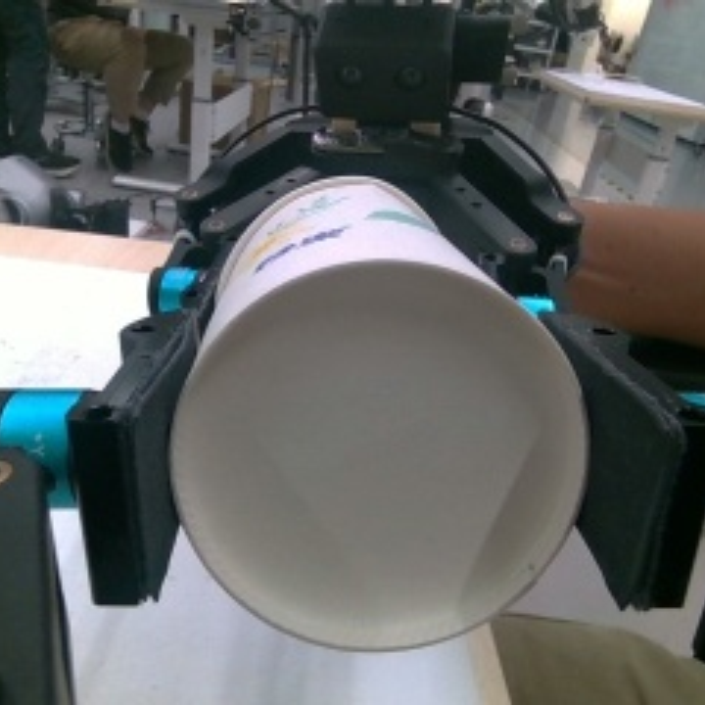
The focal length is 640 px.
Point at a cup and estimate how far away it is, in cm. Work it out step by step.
Location: (377, 427)
Edges: (220, 583), (500, 290)
Apparent size = sqrt((500 - 220)^2 + (583 - 290)^2) = 405 px
Physical size: about 5.3 cm
Distance = focal length * physical size / apparent size = 640 * 5.3 / 405 = 8.4 cm
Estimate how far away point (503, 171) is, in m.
0.202
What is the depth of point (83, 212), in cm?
188.8
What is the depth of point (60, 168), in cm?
277.2
